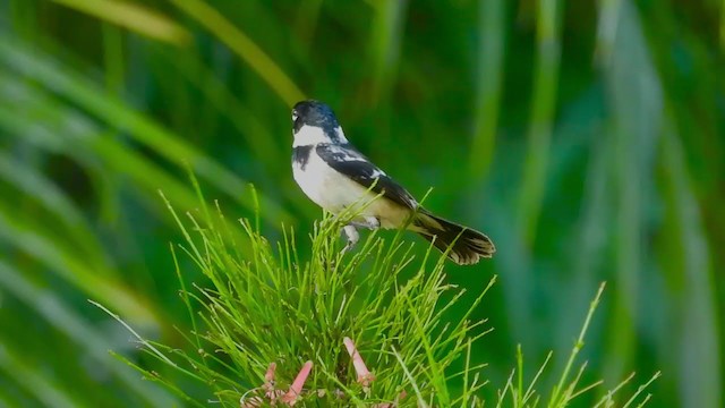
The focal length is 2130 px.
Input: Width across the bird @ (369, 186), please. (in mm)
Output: 38
